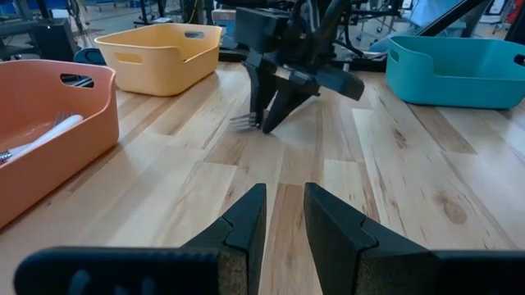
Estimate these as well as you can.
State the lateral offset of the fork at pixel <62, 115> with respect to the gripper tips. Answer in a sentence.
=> The left-right offset of the fork at pixel <62, 115> with respect to the end effector is 25.4 cm left.
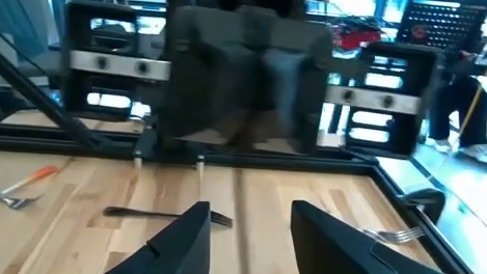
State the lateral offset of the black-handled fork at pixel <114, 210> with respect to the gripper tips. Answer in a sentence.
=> The left-right offset of the black-handled fork at pixel <114, 210> with respect to the end effector is 16.2 cm left.
